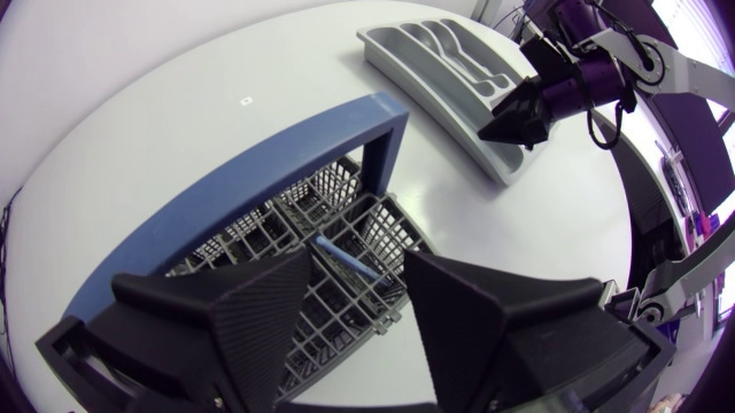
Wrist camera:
1. What depth does the camera see the spot at column 456, row 271 at?
roughly 2.6 inches
2. How much more depth does the spot at column 261, row 95 have than the spot at column 479, row 263?
roughly 3.5 inches
3. what is the distance from camera to the spot at column 267, row 68 minus the distance to the spot at column 231, row 162
roughly 13.3 inches
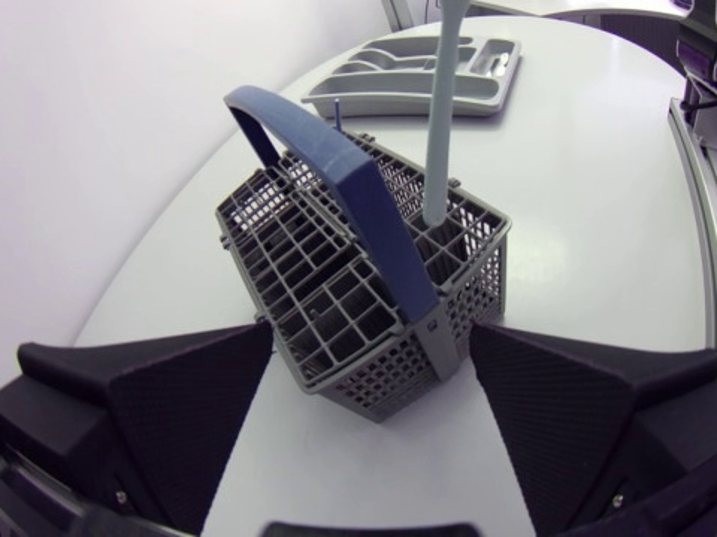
4. What depth does the camera see the spot at column 539, row 29 at?
roughly 22.8 inches
5. How much more depth does the spot at column 551, row 96 have than the spot at column 526, row 170?
roughly 2.6 inches
6. what is the distance from camera to the spot at column 375, row 118 minus the distance to the spot at column 418, row 369
roughly 12.1 inches
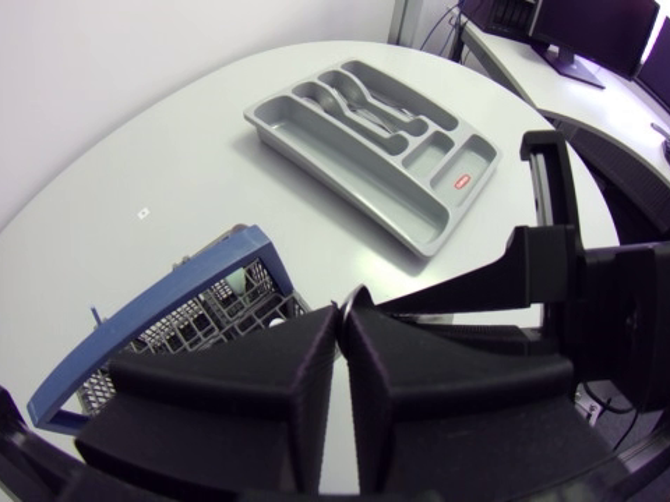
7. What depth does the camera see the grey drawer organizer near column 426, row 230 at?
roughly 17.0 inches
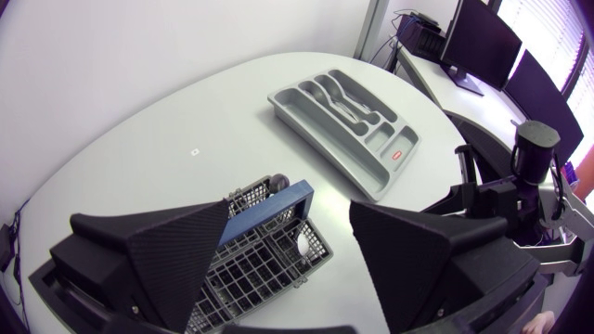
8. What depth does the camera see the basket near column 264, row 264 at?
roughly 8.9 inches
